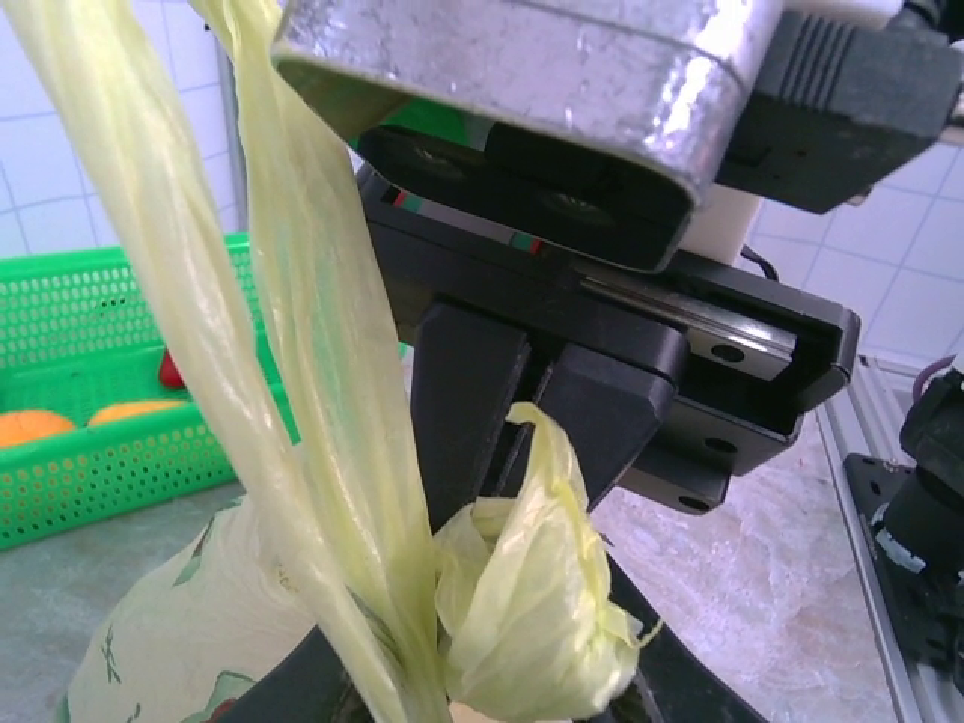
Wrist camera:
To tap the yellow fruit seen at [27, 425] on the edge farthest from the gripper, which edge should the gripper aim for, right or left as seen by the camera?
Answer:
left
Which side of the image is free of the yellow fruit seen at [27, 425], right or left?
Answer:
right
